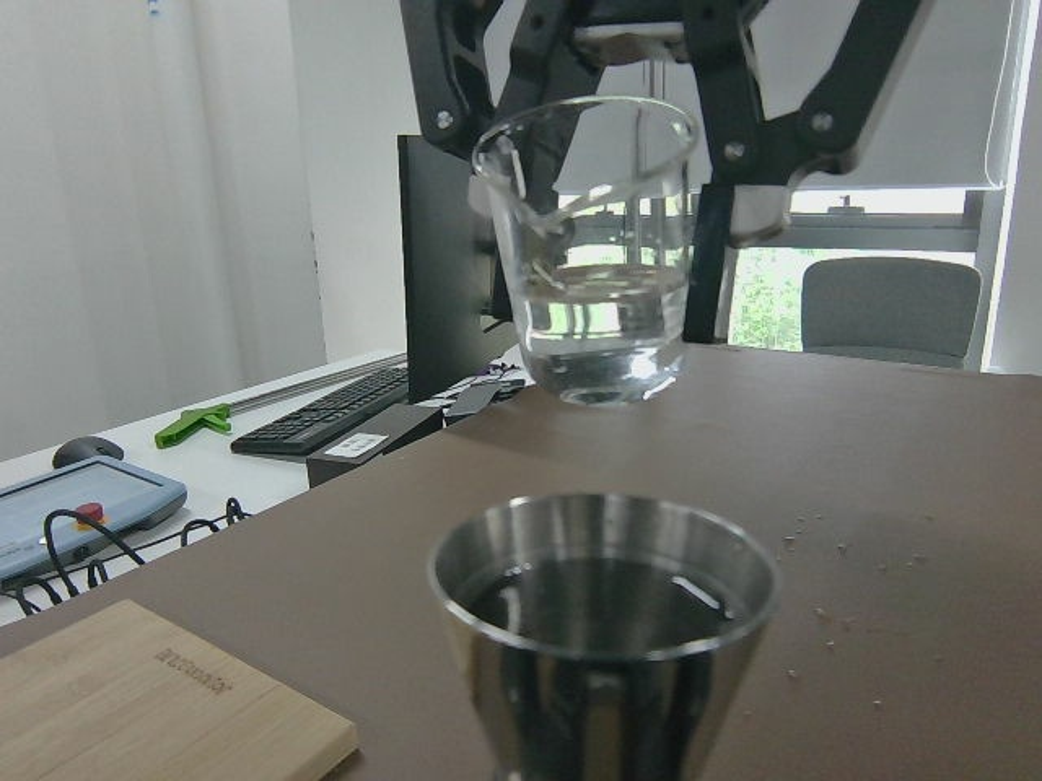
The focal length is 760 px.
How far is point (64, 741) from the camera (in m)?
0.411
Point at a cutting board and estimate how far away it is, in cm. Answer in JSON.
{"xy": [118, 698], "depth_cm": 44.3}
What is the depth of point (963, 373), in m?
1.096
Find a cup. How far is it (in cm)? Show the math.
Location: (583, 174)
Edges: (584, 98), (584, 402)
Size in pixels = 402 − 98 = 304 px
Actual size ≈ 7.7 cm
Distance = focal length × actual size ÷ size in pixels = 760 × 7.7 ÷ 304 = 19.2 cm
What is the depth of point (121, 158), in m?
2.490
